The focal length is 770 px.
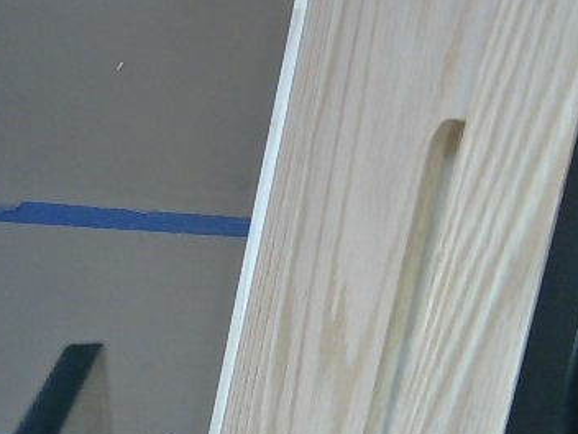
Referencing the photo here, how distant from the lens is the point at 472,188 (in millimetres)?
216

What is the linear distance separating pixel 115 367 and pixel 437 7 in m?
0.23

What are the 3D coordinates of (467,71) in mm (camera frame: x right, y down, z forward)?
(53, -43, 226)

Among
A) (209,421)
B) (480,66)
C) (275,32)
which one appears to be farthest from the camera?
(209,421)

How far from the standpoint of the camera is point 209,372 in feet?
1.27

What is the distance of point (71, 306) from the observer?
356 millimetres

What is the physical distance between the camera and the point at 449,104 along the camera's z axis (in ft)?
0.77

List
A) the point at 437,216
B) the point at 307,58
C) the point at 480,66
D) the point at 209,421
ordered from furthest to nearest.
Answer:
the point at 209,421
the point at 307,58
the point at 437,216
the point at 480,66

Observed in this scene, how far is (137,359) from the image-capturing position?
37.3 cm

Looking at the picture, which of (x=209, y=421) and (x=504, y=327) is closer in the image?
(x=504, y=327)

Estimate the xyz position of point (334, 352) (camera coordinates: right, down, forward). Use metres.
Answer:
(0.016, 0.049, 0.283)

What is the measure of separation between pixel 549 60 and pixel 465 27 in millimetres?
42

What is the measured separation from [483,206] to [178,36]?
0.19 metres

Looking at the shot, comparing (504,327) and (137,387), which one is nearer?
(504,327)

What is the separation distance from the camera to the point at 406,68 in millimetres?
260

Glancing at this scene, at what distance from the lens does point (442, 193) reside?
240 millimetres

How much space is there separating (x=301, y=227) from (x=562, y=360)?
0.20 metres

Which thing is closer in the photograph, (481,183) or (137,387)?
(481,183)

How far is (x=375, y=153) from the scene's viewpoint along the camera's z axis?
0.27 metres

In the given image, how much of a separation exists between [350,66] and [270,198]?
0.09m

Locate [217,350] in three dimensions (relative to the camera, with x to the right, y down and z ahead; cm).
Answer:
(-3.6, 6.7, 38.8)

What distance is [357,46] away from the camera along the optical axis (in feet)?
0.97
